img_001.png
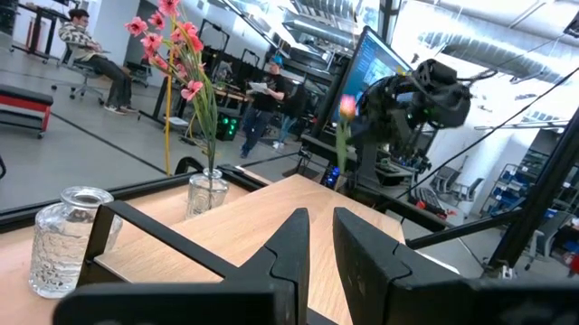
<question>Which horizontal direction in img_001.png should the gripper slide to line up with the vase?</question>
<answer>left</answer>
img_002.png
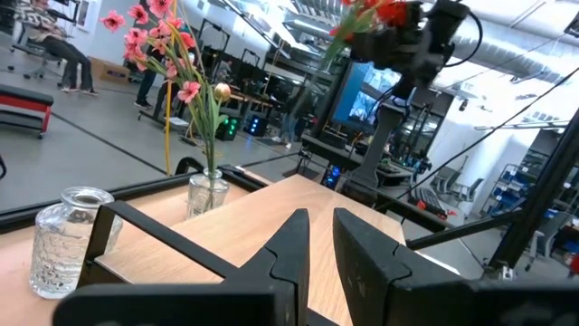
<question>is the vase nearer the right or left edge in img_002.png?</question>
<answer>left</answer>
